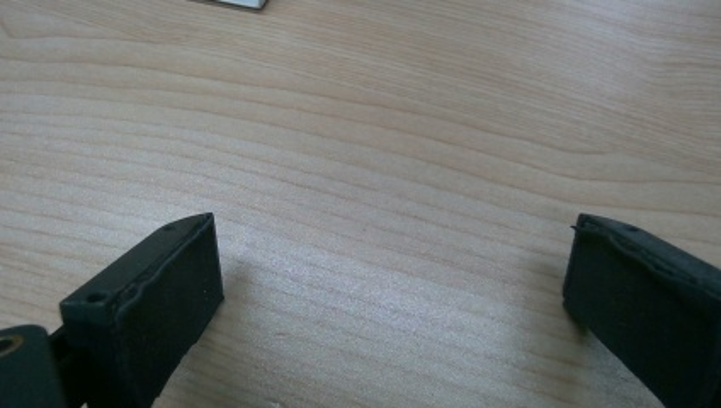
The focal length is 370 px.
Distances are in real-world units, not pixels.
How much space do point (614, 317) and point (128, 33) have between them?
0.592 ft

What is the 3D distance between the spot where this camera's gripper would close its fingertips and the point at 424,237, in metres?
0.012

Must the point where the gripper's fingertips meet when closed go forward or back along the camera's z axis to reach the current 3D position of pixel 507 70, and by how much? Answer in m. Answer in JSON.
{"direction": "forward", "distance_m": 0.021}

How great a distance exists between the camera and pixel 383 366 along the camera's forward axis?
8.9cm

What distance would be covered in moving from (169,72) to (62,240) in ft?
0.220

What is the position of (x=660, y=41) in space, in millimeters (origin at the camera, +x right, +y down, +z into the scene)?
(115, -62, 140)

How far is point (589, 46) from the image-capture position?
139 millimetres

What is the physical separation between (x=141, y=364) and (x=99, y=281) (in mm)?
16

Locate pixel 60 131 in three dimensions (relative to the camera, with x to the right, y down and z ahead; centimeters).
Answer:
(-9.9, -2.4, 12.1)

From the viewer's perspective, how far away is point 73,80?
5.17 inches

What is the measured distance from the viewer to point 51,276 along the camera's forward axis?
0.326ft

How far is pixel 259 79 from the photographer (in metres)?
0.131

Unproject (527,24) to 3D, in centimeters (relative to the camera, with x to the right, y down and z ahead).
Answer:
(6.7, -7.1, 14.4)

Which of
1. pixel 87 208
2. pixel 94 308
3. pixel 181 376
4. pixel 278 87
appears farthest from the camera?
pixel 278 87

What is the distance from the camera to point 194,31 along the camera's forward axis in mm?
143

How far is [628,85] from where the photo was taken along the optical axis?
13.0 cm

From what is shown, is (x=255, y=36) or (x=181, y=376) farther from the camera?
(x=255, y=36)

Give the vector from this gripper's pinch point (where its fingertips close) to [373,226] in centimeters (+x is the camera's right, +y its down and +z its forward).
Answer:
(-0.5, -0.2, -0.6)

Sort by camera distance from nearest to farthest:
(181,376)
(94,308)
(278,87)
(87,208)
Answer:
(94,308)
(181,376)
(87,208)
(278,87)

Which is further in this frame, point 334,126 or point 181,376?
point 334,126

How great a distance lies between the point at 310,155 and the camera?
0.117 m

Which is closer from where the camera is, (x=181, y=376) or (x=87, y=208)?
(x=181, y=376)

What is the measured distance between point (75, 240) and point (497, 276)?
118mm

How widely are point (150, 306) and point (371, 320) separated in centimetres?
5.1

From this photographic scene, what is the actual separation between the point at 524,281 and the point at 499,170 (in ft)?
0.114

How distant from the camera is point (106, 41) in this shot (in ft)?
0.461

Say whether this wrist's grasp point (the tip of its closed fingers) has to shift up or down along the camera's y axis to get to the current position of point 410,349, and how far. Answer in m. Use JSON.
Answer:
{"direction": "down", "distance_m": 0.027}
